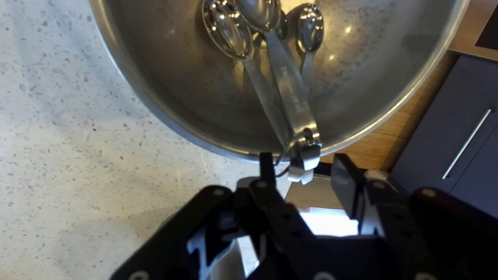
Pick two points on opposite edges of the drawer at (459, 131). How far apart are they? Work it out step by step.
Physical size: about 29.6 cm
Edges: (427, 112), (481, 145)
Apparent size = sqrt((481 - 427)^2 + (145 - 112)^2) = 63 px
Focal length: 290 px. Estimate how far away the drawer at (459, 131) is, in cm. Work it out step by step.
Distance from the camera = focal length * physical size / apparent size = 290 * 29.6 / 63 = 136.3 cm
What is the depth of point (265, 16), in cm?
18.1
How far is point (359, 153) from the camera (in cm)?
155.0
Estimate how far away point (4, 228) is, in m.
0.23
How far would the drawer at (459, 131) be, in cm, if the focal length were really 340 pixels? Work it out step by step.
Distance from the camera = focal length * physical size / apparent size = 340 * 29.6 / 63 = 159.7 cm
